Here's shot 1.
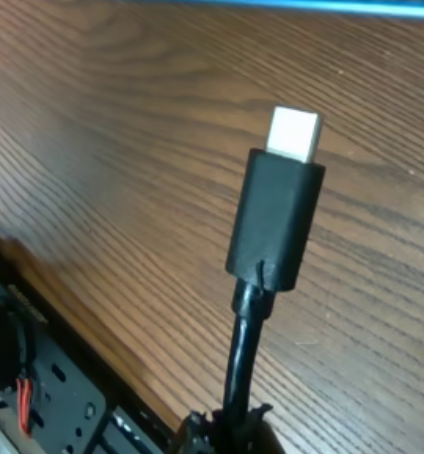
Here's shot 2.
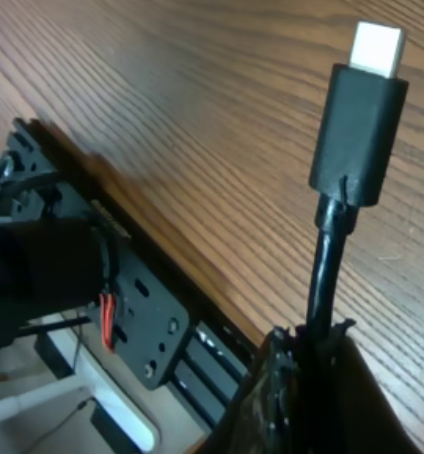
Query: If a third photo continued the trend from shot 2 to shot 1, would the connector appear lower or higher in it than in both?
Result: Lower.
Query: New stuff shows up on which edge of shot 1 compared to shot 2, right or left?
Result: Right.
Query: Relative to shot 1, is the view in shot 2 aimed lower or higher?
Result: Lower.
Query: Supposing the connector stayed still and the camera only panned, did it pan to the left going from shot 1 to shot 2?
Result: Yes.
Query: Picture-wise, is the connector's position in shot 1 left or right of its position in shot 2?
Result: Left.
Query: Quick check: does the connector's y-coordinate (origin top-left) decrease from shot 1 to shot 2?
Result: Yes.
